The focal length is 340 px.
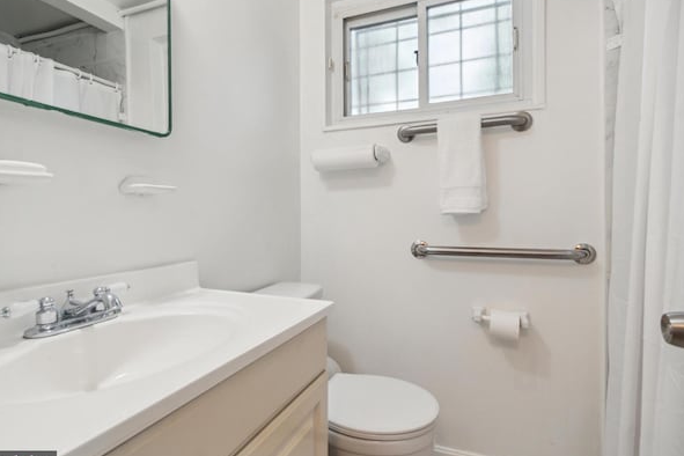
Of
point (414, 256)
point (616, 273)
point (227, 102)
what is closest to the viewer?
point (616, 273)

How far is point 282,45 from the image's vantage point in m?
1.57

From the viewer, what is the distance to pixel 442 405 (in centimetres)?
147

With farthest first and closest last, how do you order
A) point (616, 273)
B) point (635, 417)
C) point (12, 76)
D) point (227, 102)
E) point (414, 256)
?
point (414, 256)
point (227, 102)
point (616, 273)
point (635, 417)
point (12, 76)

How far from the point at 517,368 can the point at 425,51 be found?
1.41m

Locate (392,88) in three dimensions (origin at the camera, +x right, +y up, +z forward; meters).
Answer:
(0.25, 0.67, 1.64)

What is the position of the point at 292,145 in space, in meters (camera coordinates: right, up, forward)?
(-0.24, 0.39, 1.63)

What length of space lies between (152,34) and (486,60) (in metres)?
1.27

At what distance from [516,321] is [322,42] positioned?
59.7 inches

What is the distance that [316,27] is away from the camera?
66.4 inches

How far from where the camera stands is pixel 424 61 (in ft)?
5.07

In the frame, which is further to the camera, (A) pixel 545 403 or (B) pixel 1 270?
(A) pixel 545 403

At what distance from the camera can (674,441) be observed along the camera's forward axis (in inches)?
21.4

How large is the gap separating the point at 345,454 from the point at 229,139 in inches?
44.6

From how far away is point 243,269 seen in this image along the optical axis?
130 centimetres

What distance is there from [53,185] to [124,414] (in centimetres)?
59

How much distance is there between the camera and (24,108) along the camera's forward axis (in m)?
0.69

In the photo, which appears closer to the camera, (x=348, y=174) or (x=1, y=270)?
(x=1, y=270)

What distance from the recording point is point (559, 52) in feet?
4.18

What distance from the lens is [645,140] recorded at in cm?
77

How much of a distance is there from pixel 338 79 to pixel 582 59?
40.0 inches

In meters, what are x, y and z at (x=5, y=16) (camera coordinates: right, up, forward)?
(-0.64, 0.40, 0.66)

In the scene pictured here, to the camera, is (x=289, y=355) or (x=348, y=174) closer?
(x=289, y=355)
